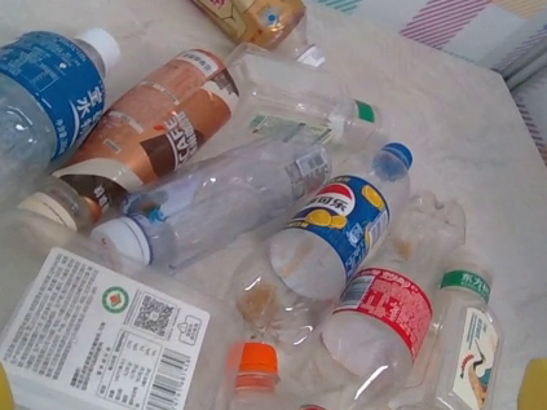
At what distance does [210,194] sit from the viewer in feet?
1.00

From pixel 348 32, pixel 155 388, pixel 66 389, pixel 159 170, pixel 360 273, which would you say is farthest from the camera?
pixel 348 32

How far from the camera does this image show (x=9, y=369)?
201 millimetres

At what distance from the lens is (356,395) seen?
331 millimetres

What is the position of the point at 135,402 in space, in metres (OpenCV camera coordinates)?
(-0.061, 0.087, 0.222)

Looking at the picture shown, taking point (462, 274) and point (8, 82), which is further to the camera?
point (462, 274)

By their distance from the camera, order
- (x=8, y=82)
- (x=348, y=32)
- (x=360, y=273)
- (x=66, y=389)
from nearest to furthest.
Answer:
(x=66, y=389)
(x=8, y=82)
(x=360, y=273)
(x=348, y=32)

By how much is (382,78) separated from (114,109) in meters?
0.36

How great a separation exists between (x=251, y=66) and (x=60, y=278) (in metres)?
0.22

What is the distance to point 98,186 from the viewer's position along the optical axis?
0.28m

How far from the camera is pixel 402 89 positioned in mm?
588

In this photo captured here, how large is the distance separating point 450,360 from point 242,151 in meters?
0.19

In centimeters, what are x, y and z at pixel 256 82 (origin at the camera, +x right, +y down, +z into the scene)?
(-1.2, -9.0, 37.1)

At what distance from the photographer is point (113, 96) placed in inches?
14.19

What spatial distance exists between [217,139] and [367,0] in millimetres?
349

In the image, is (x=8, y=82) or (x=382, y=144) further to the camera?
(x=382, y=144)

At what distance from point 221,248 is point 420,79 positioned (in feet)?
1.36

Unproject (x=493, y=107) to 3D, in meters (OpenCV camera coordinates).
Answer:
(0.302, -0.134, 0.701)

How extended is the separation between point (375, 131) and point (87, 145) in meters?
0.25

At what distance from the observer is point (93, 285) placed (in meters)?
0.24

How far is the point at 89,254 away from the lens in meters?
0.24

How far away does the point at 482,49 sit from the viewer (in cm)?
74.5
